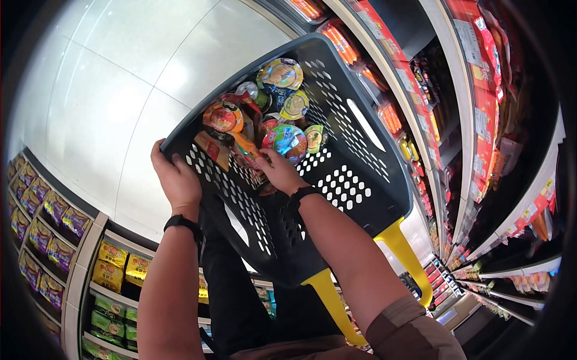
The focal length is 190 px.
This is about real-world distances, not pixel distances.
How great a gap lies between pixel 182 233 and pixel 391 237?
424 mm

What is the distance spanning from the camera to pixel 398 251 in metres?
0.35

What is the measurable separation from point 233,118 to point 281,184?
8.11 inches

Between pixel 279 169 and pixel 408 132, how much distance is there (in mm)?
720

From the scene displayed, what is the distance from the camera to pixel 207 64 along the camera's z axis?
1.880 feet

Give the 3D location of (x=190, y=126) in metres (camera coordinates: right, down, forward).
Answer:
(-0.210, -0.125, 0.349)

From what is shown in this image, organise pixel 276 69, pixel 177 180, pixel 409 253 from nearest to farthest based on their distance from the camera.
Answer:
1. pixel 177 180
2. pixel 409 253
3. pixel 276 69

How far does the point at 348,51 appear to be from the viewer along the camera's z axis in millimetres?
496

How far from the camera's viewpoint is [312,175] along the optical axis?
0.61m

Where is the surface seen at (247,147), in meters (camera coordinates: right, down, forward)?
(-0.101, -0.093, 0.451)

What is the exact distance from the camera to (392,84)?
42.2 cm

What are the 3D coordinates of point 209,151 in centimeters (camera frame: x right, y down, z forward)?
(-19.5, -8.1, 42.9)

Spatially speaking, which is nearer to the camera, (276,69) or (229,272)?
(276,69)

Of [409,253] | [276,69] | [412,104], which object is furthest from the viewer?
[412,104]

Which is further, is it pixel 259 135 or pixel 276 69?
pixel 259 135

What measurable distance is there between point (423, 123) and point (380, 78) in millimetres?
250

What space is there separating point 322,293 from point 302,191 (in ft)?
0.83

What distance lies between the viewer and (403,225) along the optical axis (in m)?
1.97

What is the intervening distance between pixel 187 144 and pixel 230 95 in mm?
217

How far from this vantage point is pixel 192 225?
0.900ft

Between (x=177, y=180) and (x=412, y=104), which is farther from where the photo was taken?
(x=412, y=104)

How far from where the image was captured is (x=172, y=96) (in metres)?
0.57

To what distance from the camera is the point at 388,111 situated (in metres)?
0.69
